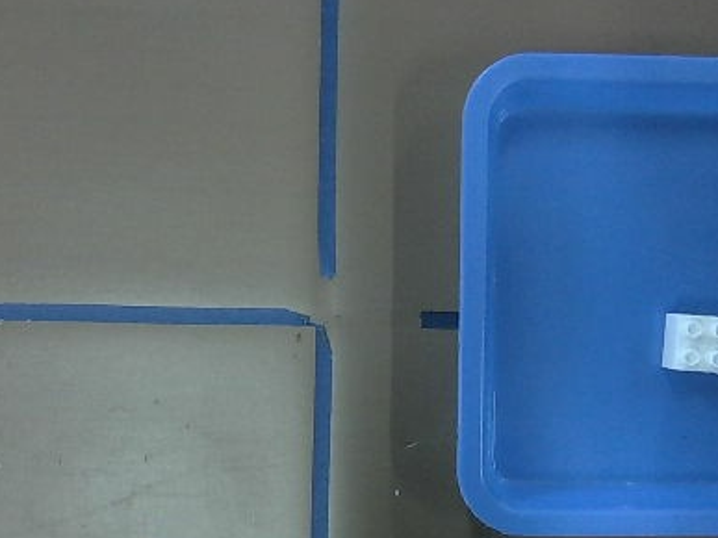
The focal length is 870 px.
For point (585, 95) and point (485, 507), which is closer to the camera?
point (485, 507)

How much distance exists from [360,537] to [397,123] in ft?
0.784

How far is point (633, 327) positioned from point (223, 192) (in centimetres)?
24.7

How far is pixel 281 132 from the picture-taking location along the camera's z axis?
1.609ft

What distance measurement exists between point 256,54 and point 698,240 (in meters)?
0.270

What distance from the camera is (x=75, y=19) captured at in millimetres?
487

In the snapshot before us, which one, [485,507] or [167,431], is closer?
[485,507]

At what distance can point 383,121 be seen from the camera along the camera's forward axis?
0.490 metres

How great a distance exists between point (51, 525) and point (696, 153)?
0.427 meters

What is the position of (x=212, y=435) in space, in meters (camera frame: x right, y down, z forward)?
(-0.084, 0.096, 0.497)

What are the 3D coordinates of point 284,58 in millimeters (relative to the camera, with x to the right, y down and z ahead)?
(-40, -115, 488)

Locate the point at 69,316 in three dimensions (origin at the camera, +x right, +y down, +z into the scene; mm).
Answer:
(-163, 27, 495)

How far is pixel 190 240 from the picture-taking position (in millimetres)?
493

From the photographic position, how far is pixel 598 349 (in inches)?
19.63

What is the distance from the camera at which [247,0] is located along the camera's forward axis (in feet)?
1.595

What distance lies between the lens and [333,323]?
497mm

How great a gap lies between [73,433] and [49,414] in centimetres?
1.7

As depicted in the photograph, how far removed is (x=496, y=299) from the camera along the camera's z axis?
1.626 feet

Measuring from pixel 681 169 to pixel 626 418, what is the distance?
14.6cm

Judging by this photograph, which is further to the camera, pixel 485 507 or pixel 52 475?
pixel 52 475

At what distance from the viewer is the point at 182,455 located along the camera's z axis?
498mm
